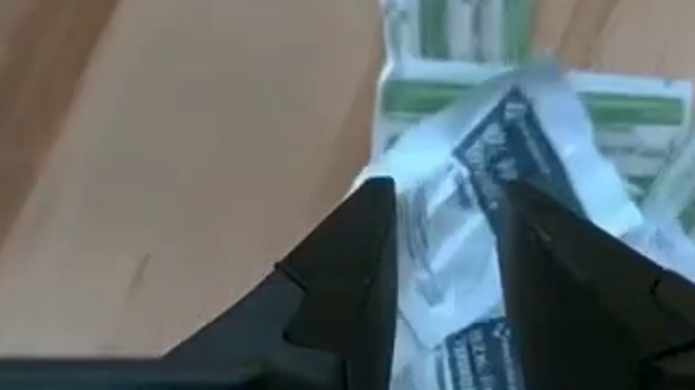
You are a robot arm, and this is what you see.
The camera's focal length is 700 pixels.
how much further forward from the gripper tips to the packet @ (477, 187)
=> 33 mm
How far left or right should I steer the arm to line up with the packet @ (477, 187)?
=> right 8 mm
